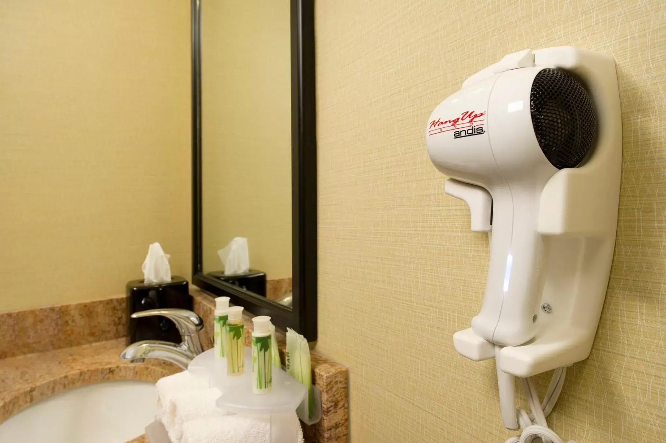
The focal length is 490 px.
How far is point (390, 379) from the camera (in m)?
0.538
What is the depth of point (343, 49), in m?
0.609
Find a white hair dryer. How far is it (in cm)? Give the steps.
Pixel: (537, 198)
Edge pixels: (535, 52), (537, 371)
Size in the image = √((537 - 535)² + (371 - 52)²) = 319 px
Actual size ≈ 22.3 cm
Distance = focal length × actual size / size in the image = 490 × 22.3 / 319 = 34.3 cm
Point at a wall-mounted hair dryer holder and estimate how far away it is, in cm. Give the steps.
Pixel: (563, 225)
Edge pixels: (542, 371), (587, 52)
Size in the image = √((587 - 542)² + (371 - 52)²) = 322 px
Actual size ≈ 22.7 cm
Distance = focal length × actual size / size in the image = 490 × 22.7 / 322 = 34.5 cm
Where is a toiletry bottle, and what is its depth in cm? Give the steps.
Pixel: (261, 356)
Edge pixels: (261, 315), (261, 393)
Size in the image = 393 - 315 = 78 px
Actual size ≈ 9.3 cm
Distance = focal length × actual size / size in the image = 490 × 9.3 / 78 = 58.4 cm
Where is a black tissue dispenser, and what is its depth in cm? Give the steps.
Pixel: (155, 302)
Edge pixels: (128, 344), (180, 277)
Size in the image = √((180 - 128)² + (344 - 277)²) = 85 px
Actual size ≈ 16.9 cm
Distance = focal length × actual size / size in the image = 490 × 16.9 / 85 = 97.4 cm
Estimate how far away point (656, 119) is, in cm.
33.5
